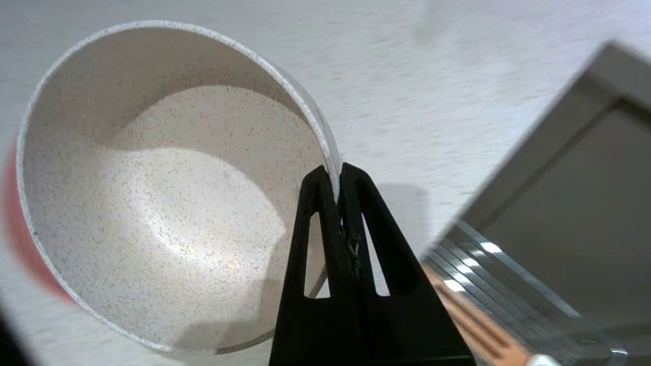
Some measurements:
Question: Please report the distance between the lens and the surface at [43, 175].
Answer: 15.6 cm

Question: Please report the distance between the lens and the surface at [68, 177].
Answer: 16.4 cm

Question: Please report the distance between the lens and the surface at [123, 100].
Answer: 16.8 cm

Question: Please report the distance between the lens and the surface at [204, 215].
Answer: 18.6 cm

Question: Please report the distance between the lens and the surface at [271, 119].
Answer: 17.2 cm

Question: Please report the distance between the lens and the surface at [226, 293].
Answer: 17.2 cm

Question: Depth reading at the surface at [225, 111]?
Answer: 17.7 cm

